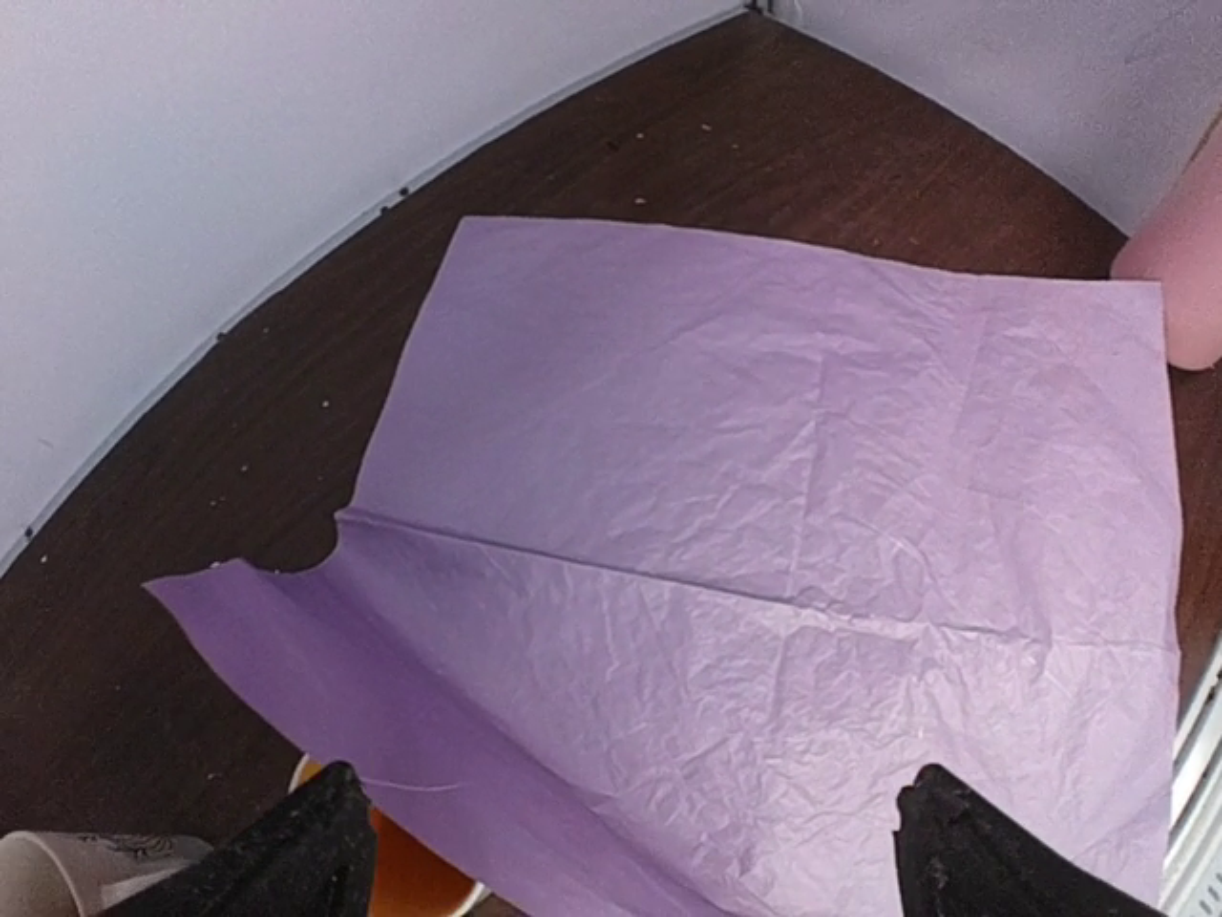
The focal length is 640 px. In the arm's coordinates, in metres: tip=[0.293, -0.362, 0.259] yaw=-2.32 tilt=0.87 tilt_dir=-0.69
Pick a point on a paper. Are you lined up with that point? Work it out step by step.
Paper: at (732, 530)
Where the gripper would land if lowered straight down: (662, 777)
Offset right in the image ≈ 0.041 m
Offset up in the image ≈ 0.136 m
Image right, in the arm's axes = (cos(yaw), sin(yaw)) = (cos(-2.32), sin(-2.32)) = (-0.681, -0.732)
Image up, in the arm's axes = (-sin(yaw), cos(yaw)) = (0.732, -0.681)
Move = offset right × image right + offset up × image up = 0.041 × (-0.681, -0.732) + 0.136 × (0.732, -0.681) = (0.072, -0.123) m
Target = tip + move = (0.293, -0.362) + (0.072, -0.123) = (0.365, -0.485) m
Length of the move = √(0.072² + (-0.123)²) = 0.143 m
Lined up (within 0.02 m)? 0.143 ≥ 0.02, so no
